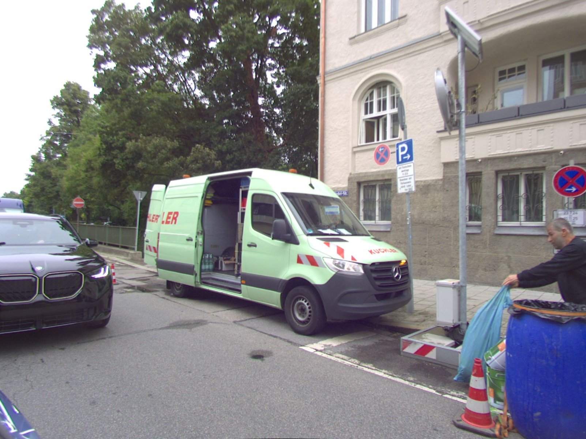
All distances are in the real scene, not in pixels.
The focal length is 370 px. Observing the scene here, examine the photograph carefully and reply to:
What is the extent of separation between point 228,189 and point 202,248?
145cm

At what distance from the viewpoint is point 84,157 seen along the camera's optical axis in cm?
2922

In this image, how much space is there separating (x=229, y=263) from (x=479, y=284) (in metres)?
6.09

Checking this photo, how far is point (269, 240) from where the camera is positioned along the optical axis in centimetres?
577

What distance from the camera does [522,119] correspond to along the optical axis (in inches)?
333

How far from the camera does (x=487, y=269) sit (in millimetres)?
8977

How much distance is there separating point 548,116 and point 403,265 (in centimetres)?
557

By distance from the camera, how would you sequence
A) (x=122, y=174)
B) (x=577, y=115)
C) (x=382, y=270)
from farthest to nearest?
(x=122, y=174) > (x=577, y=115) > (x=382, y=270)

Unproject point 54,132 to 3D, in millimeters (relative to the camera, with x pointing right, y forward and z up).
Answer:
(-33277, 50435, 11729)

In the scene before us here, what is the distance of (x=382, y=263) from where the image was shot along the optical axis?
4.95 m

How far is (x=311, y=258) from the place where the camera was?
515 centimetres

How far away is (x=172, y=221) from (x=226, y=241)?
4.07ft

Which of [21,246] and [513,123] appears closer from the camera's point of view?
[21,246]

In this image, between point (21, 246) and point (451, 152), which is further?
point (451, 152)

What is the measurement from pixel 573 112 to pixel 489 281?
397cm

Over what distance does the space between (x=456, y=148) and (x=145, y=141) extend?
56.5 feet

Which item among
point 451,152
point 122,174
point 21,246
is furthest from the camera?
point 122,174

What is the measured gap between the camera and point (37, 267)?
14.5 ft

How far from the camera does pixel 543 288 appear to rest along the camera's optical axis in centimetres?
818

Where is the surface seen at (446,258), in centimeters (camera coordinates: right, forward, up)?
(401, 965, -99)

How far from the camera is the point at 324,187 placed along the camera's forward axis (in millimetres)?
6689

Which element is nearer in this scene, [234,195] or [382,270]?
[382,270]

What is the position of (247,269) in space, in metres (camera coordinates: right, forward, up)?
(-0.76, 6.07, -0.81)
